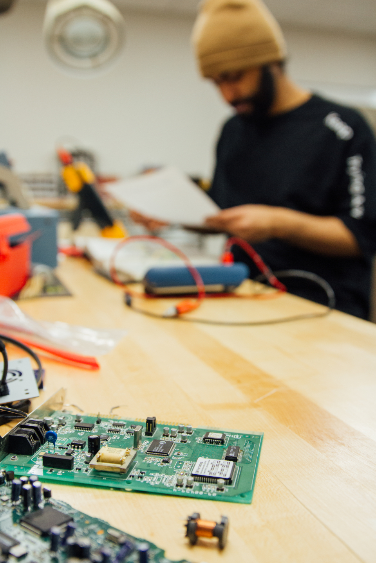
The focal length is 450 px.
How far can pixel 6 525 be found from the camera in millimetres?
294

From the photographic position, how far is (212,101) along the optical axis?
4.74 m

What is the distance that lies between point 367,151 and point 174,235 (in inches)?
115

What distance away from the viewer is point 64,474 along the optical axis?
0.36 m

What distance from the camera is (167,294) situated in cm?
100

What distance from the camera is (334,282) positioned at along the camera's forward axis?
1318 millimetres

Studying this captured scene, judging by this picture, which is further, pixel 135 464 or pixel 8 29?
pixel 8 29

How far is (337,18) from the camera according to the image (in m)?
4.48

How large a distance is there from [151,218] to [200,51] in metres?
0.53

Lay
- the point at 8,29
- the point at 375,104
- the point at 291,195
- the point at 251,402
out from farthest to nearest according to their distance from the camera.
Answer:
the point at 375,104 → the point at 8,29 → the point at 291,195 → the point at 251,402

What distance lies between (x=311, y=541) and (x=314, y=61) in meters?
5.46

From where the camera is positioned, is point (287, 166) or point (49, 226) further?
point (287, 166)

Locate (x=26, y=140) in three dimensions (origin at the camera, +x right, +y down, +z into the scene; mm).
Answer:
(-1516, -1332, 4246)

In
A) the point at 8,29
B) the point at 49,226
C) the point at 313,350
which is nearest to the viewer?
the point at 313,350

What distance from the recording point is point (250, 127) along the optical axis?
5.20ft

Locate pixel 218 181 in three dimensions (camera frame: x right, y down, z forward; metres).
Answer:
(0.12, -0.38, 1.73)

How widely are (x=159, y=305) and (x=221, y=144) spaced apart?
3.33 feet

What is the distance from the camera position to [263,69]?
1.39m

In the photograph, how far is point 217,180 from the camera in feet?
5.71

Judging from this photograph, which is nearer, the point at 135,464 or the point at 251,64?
the point at 135,464

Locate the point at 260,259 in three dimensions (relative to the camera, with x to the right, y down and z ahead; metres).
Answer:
(0.22, -0.07, 1.40)

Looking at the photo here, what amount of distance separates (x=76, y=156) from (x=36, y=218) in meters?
3.27

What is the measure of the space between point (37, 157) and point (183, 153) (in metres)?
1.46
